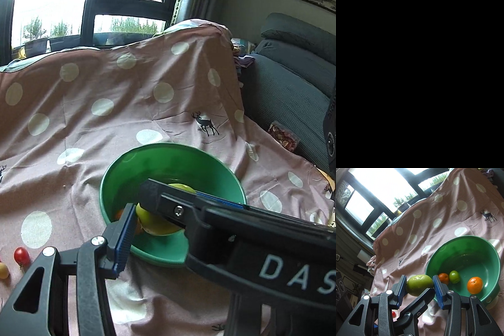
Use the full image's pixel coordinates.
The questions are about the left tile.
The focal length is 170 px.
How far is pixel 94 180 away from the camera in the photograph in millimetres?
275

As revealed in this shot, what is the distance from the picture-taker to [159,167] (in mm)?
326

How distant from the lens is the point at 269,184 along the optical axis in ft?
1.318

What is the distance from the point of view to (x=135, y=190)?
0.980ft

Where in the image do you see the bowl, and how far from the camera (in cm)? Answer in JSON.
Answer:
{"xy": [126, 172], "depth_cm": 28.3}

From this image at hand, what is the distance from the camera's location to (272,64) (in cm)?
59.9

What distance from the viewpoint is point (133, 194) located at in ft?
0.964

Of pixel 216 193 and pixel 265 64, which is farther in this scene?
pixel 265 64

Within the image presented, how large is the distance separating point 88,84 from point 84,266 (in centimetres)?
54.1

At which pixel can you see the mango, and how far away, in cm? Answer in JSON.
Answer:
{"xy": [155, 223], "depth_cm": 10.4}

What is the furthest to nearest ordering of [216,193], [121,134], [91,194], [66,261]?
[121,134]
[216,193]
[91,194]
[66,261]

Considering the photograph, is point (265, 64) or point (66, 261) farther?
point (265, 64)

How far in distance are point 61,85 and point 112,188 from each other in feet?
1.320

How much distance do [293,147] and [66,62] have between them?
0.809m

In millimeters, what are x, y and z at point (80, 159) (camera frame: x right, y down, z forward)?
(-184, -17, 329)

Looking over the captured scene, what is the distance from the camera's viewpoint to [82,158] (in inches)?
13.11

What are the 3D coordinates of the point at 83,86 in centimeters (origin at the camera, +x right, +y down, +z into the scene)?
(-26.4, -25.2, 44.8)

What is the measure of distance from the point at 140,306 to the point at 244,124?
61.7cm

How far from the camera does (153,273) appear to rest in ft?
0.674
